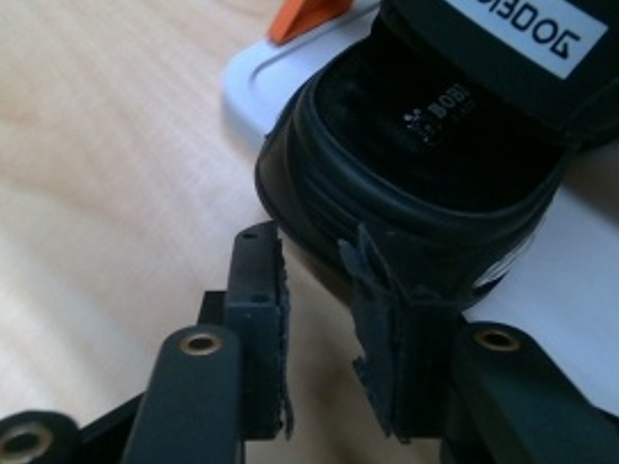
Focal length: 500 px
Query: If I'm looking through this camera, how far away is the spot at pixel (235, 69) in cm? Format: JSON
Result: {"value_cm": 16.8}
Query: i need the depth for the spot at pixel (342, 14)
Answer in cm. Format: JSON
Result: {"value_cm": 19.0}
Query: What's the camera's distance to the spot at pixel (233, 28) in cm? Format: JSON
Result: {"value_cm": 19.5}
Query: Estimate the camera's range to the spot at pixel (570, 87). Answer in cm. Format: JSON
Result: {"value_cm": 10.4}
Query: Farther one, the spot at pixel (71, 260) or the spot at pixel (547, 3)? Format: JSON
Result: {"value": "spot at pixel (71, 260)"}
